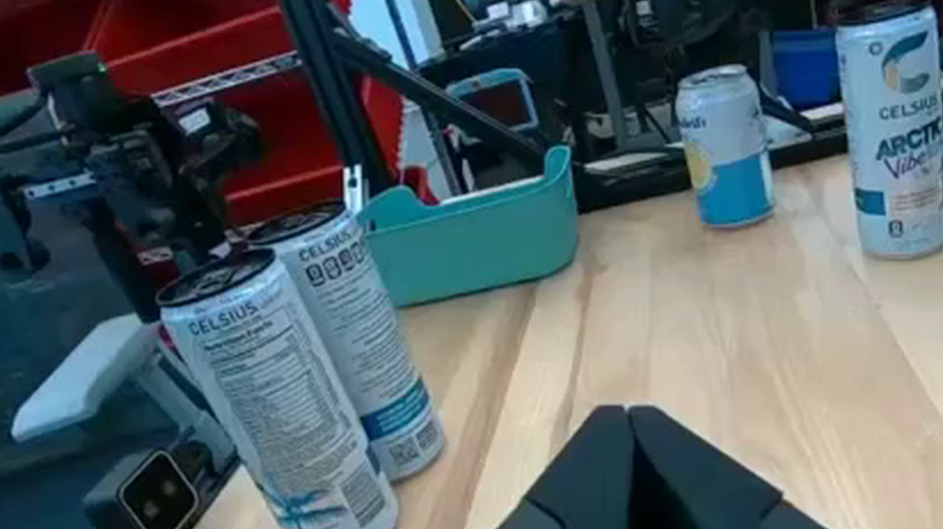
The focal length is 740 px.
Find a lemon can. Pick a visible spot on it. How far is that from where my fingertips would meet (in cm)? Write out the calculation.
Where the fingertips would meet: at (627, 429), depth: about 10.9 cm
Lemon can: at (719, 106), depth: about 58.0 cm
Forward = object depth - fingertip depth = 58.0 - 10.9 = 47.1 cm
Right of the fingertips: about 11.8 cm
Down from the fingertips: about -17.2 cm
Distance = sqrt(forward^2 + right^2 + down^2) = sqrt(47.1^2 + 11.8^2 + (-17.2)^2) = 51.5 cm
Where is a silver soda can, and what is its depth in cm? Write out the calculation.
Position in the image: (886, 35)
Edges: (882, 2), (912, 255)
Apparent size = sqrt((912 - 882)^2 + (255 - 2)^2) = 255 px
Real size: about 16.0 cm
Depth = focal length * real size / apparent size = 740 * 16.0 / 255 = 46.4 cm
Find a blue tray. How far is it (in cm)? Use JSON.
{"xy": [486, 241], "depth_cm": 63.1}
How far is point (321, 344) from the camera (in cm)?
35.3
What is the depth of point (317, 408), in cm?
34.2
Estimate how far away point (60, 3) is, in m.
1.773
